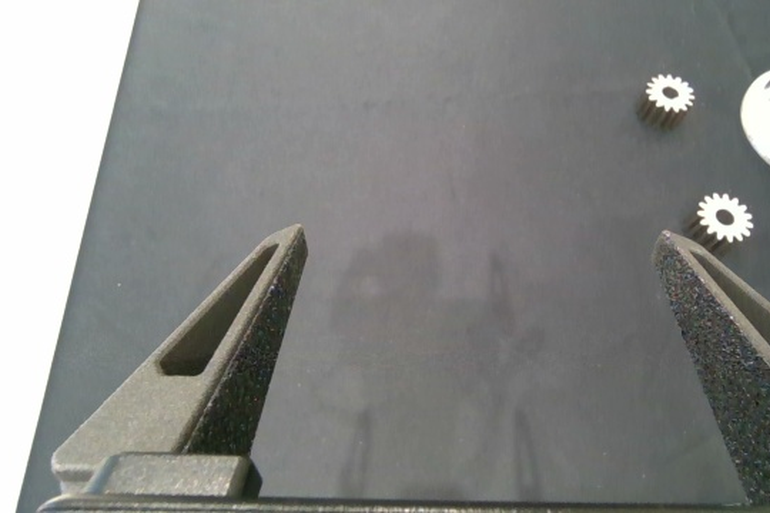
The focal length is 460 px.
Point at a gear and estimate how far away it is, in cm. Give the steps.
Location: (668, 97)
Endpoints: (656, 125), (677, 78)
Size in the image = sqrt((677 - 656)**2 + (125 - 78)**2) = 51 px
Actual size ~ 4.3 cm
Depth = focal length * actual size / size in the image = 460 * 4.3 / 51 = 38.8 cm
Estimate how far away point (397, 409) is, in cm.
31.3
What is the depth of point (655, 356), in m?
0.332
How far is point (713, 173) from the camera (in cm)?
39.8
